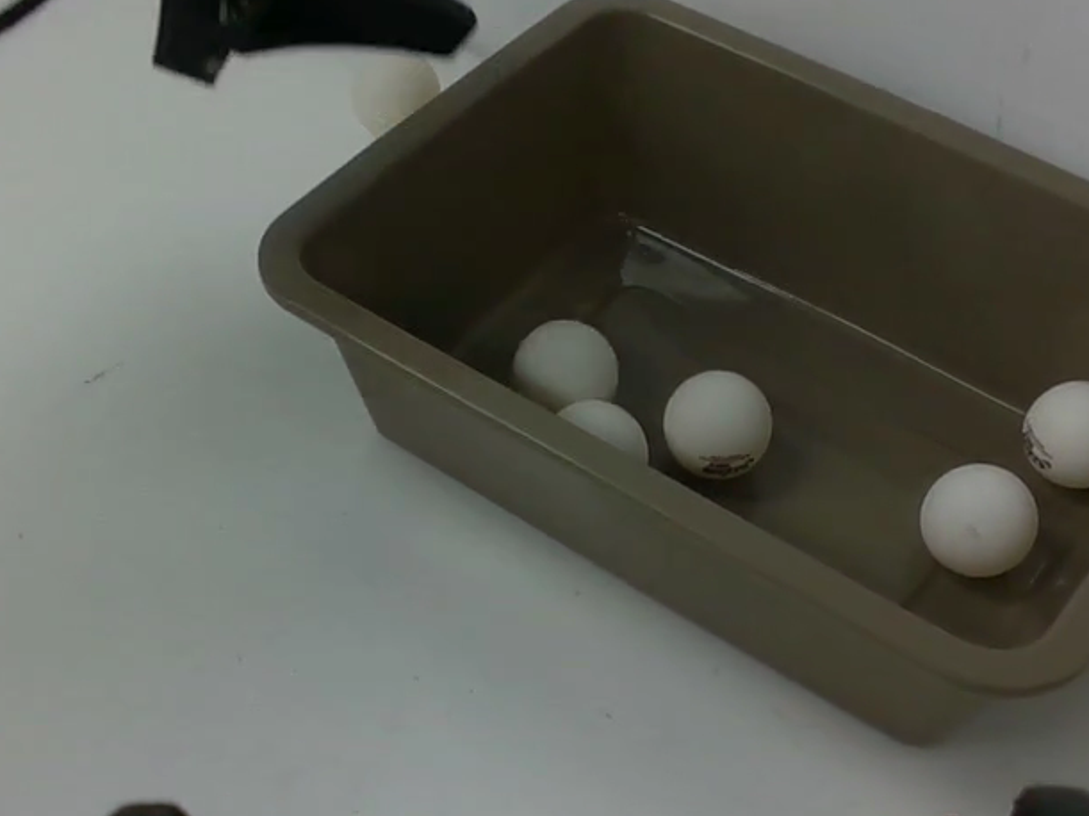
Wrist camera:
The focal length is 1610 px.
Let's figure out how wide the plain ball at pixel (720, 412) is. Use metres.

0.040 metres

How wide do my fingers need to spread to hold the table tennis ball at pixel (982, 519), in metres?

0.039 metres

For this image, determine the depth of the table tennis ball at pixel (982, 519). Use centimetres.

55.4 centimetres

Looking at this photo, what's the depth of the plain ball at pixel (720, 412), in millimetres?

589 millimetres

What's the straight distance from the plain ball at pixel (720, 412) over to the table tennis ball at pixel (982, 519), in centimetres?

10.1 centimetres

